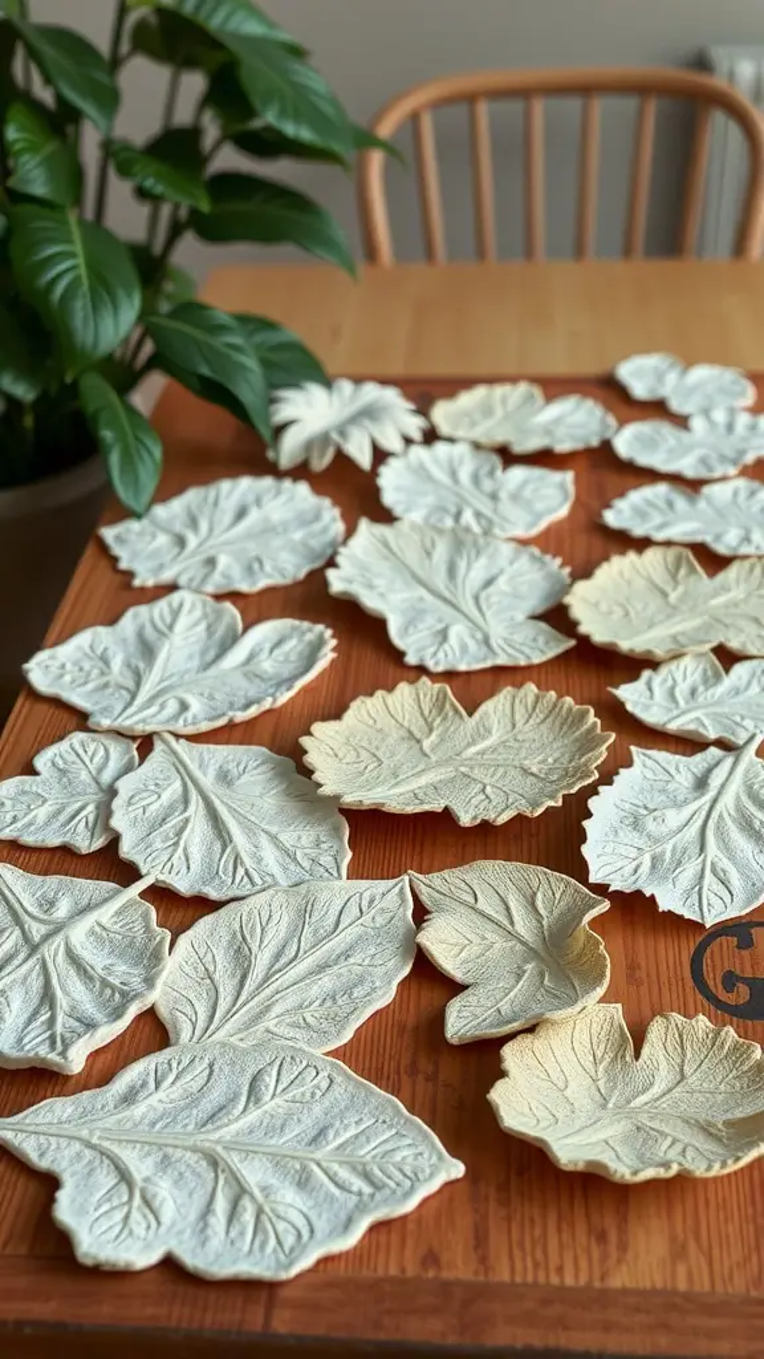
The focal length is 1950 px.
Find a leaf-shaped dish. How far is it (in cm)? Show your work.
Pixel: (456, 753)
Opposite edges: (305, 755), (606, 747)
Size in the image = √((606 - 305)² + (755 - 747)²) = 301 px
Real size ≈ 14.8 cm
Depth = focal length · real size / size in the image = 1950 · 14.8 / 301 = 95.9 cm
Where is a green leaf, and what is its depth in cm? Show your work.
Pixel: (74, 280)
Opposite edges: (32, 207), (114, 348)
Size in the image = √((114 - 32)² + (348 - 207)²) = 163 px
Real size ≈ 9.3 cm
Depth = focal length · real size / size in the image = 1950 · 9.3 / 163 = 111.3 cm
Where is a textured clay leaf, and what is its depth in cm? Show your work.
Pixel: (179, 666)
Opposite edges: (28, 677), (332, 653)
Size in the image = √((332 - 28)² + (677 - 653)²) = 305 px
Real size ≈ 16.2 cm
Depth = focal length · real size / size in the image = 1950 · 16.2 / 305 = 103.6 cm
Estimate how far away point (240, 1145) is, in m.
0.794
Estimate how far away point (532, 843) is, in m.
0.922
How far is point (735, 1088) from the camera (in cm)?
80.7
